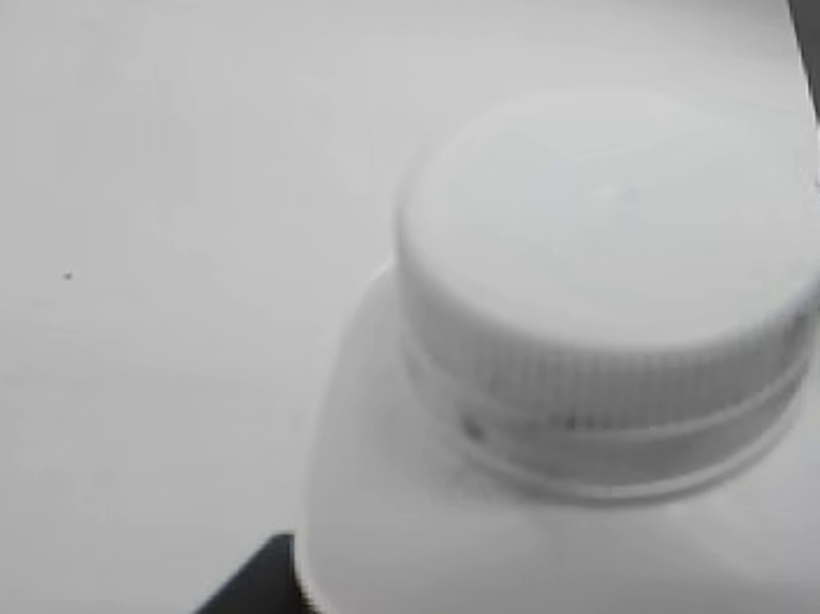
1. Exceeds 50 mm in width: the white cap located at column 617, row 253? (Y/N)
N.
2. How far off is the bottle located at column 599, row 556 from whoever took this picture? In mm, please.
101 mm.
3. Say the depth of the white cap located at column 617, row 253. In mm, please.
98 mm.
